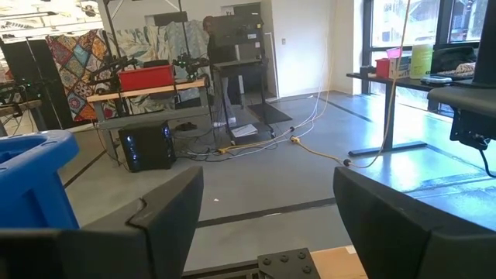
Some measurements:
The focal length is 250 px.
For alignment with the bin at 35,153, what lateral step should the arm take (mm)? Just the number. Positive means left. 151
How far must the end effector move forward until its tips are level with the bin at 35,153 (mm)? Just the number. 54
